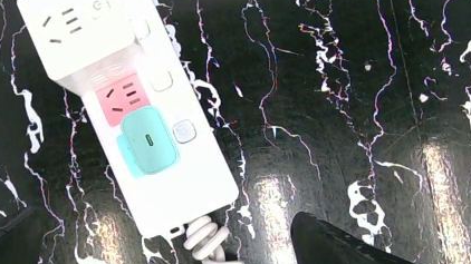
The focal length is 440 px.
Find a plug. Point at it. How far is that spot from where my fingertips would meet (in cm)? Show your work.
Where the fingertips would meet: at (167, 224), depth ≈ 14.9 cm
Plug: at (74, 13), depth ≈ 26.1 cm
Ahead = object depth - fingertip depth = 26.1 - 14.9 = 11.2 cm
Right of the fingertips ≈ -5.8 cm
Down from the fingertips ≈ -11.2 cm
Total distance = sqrt(ahead^2 + right^2 + down^2) = sqrt(11.2^2 + (-5.8)^2 + (-11.2)^2) = 16.9 cm
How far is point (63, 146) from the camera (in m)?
0.352
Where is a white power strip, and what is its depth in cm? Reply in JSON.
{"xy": [94, 23], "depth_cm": 26.1}
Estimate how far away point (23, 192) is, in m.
0.353
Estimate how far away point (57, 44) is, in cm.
26.3
